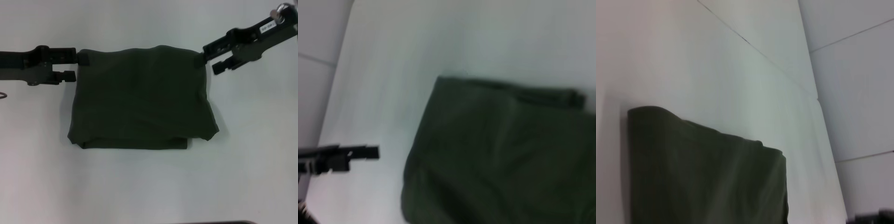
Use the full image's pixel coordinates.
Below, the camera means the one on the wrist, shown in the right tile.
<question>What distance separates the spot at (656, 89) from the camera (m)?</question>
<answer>0.297</answer>
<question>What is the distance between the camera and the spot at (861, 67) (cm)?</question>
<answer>89.7</answer>
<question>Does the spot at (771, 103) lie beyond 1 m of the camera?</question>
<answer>No.</answer>
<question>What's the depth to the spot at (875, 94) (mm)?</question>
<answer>863</answer>
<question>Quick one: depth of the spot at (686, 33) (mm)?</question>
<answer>375</answer>
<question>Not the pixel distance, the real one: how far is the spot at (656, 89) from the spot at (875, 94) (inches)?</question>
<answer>29.6</answer>
